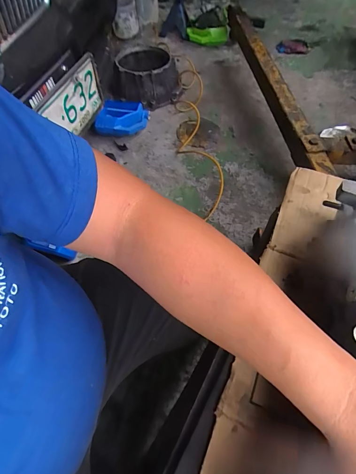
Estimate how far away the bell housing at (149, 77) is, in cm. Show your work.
Edges: (112, 77), (178, 77)
Actual size ≈ 31.0 cm
Size in the image = 178 - 112 = 66 px
Focal length ≈ 290 px
Depth = focal length · actual size / size in the image = 290 · 31.0 / 66 = 136.2 cm
